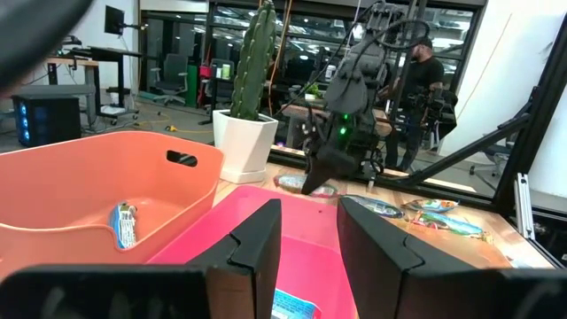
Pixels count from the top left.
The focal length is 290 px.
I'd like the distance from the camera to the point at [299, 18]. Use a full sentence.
Measured from the camera, the point at [299, 18] is 164.7 inches away.
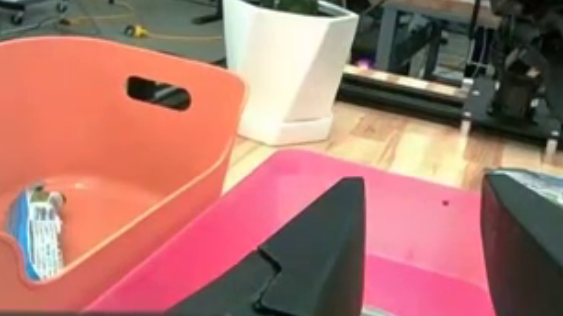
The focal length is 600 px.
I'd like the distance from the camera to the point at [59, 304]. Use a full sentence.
Measured from the camera, the point at [59, 304] is 11.7 inches away.
